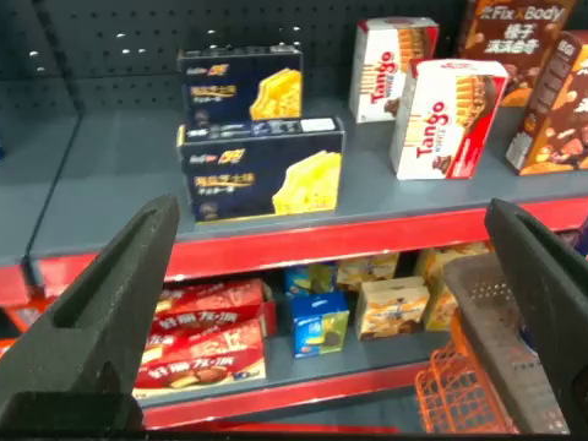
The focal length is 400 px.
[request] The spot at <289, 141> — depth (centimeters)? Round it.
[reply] Maybe 37 cm.
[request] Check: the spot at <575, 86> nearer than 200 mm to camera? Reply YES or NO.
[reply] NO
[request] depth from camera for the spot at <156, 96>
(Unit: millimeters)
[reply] That's 571 mm.
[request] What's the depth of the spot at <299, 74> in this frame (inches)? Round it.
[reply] About 20 in.
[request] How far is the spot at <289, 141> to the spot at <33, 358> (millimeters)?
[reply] ~318 mm
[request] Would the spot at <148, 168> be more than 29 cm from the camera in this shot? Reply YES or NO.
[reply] YES
